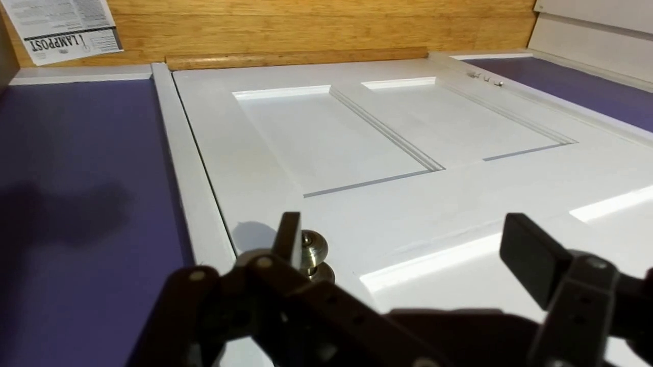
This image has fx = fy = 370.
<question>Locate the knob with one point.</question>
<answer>[314, 249]</answer>
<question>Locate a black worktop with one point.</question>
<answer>There isn't a black worktop in this view.</answer>
